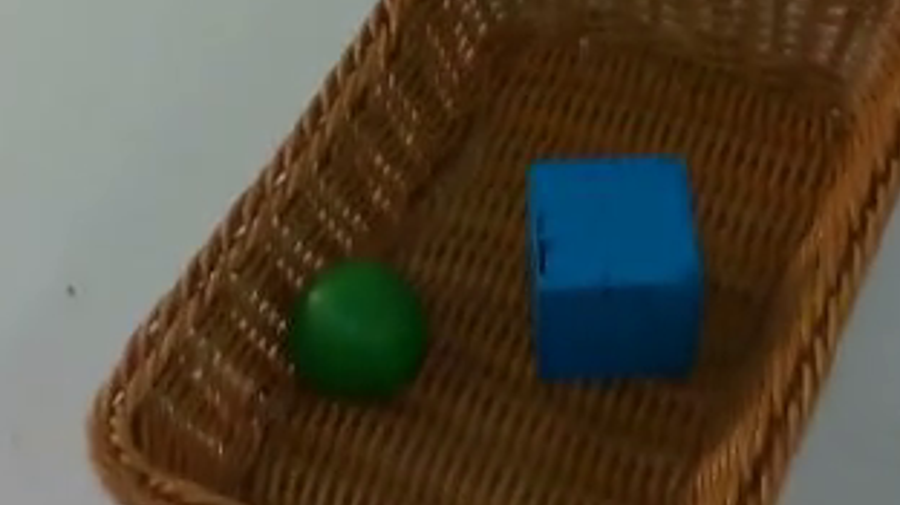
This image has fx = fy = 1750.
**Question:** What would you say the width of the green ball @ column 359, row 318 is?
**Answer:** Approximately 4.3 centimeters.

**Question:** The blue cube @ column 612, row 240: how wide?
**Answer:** Approximately 5.0 centimeters.

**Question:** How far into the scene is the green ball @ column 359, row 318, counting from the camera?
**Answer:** Approximately 54.0 centimeters.

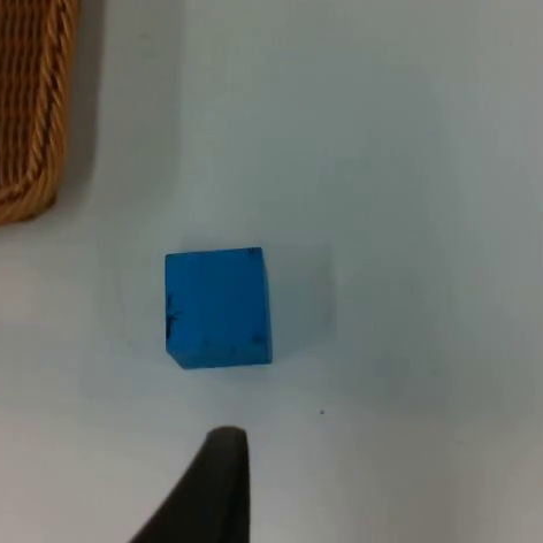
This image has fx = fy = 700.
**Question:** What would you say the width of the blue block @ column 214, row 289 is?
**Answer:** Approximately 5.0 centimeters.

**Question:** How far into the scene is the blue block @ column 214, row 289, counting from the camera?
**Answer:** Approximately 34.5 centimeters.

